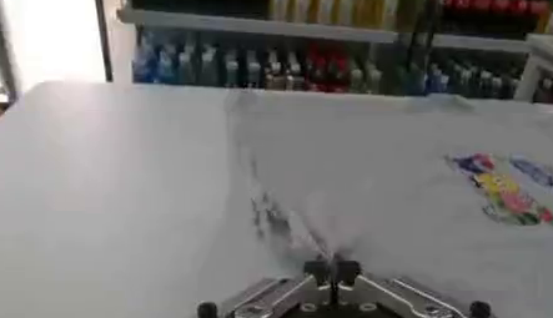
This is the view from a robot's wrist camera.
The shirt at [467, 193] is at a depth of 43.8 centimeters.
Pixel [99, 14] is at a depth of 117.5 centimeters.
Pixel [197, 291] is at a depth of 30.3 centimeters.
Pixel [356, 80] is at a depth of 142.0 centimeters.
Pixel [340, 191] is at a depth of 42.5 centimeters.
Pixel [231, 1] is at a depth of 130.8 centimeters.
